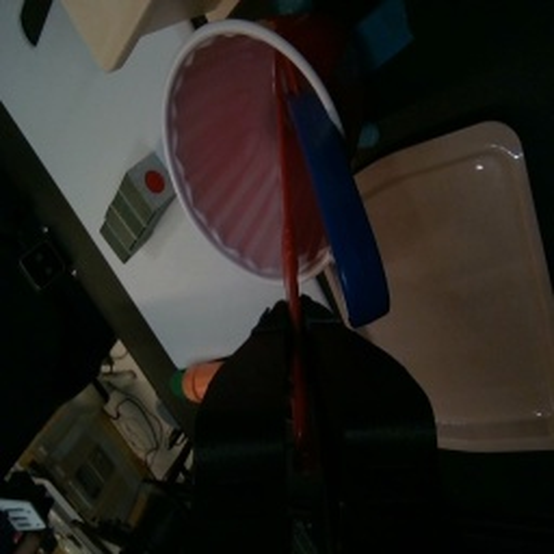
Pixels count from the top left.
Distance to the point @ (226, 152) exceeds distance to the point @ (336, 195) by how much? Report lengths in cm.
9.2 centimetres
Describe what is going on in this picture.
A black gripper holds a thin red item over a table, next to a ridged pink bowl with a white rim and a long blue object. A pinkish tray lies to the right, and a grey block with a red dot sits on the white surface to the left. The scene is dim, with cables and other equipment in the background at the lower left.
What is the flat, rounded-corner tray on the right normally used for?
Holding or carrying things
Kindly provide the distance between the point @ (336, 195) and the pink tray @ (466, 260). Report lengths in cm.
18.4 centimetres
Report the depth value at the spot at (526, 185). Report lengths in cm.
20.8 centimetres
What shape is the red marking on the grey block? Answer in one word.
Circle
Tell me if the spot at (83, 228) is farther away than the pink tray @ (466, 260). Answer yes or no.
Yes
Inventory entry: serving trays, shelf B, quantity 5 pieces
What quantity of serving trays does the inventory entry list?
The entry lists 5 pieces.
